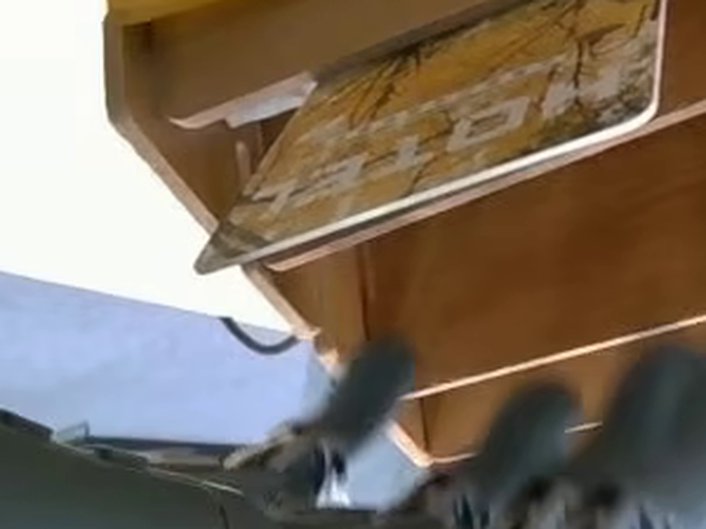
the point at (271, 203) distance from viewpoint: 13 centimetres
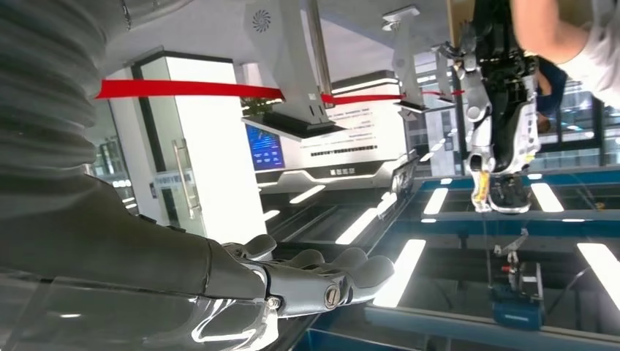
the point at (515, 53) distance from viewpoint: 182 centimetres
